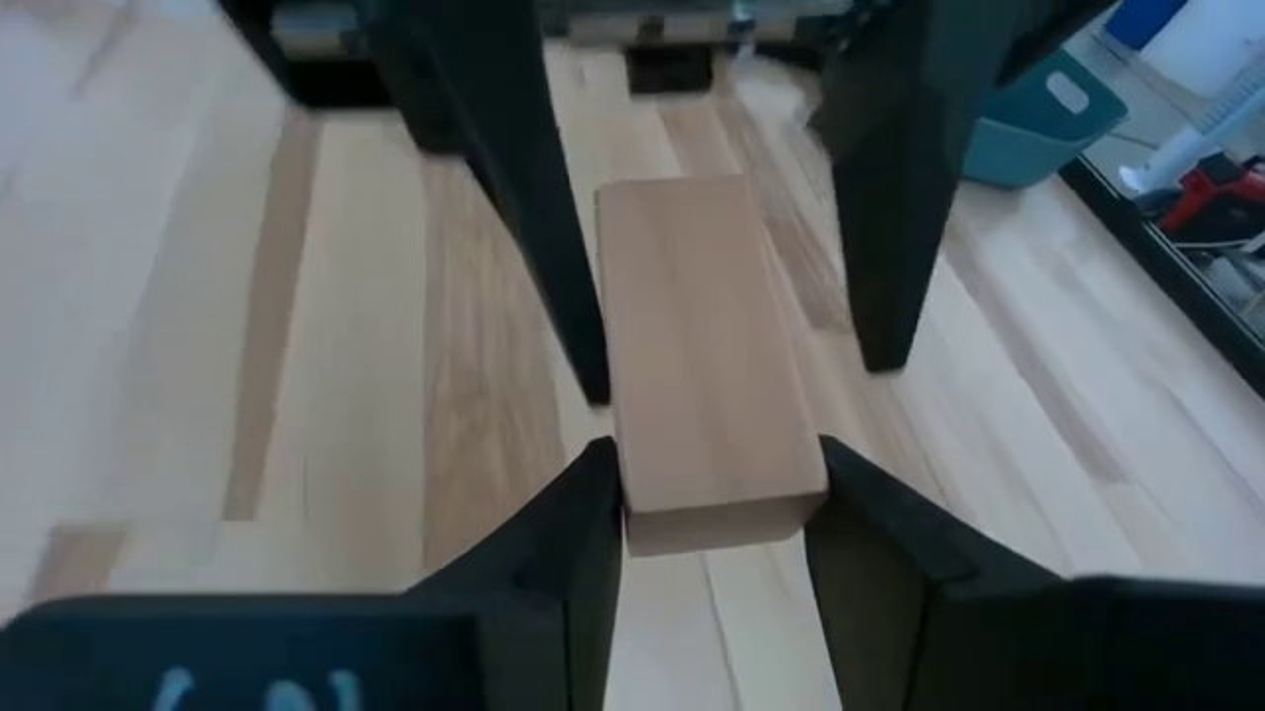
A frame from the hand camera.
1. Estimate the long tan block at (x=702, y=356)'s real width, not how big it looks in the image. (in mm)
around 28 mm
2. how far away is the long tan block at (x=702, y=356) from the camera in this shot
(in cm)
around 9.8 cm
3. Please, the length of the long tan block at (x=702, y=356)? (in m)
around 0.063 m
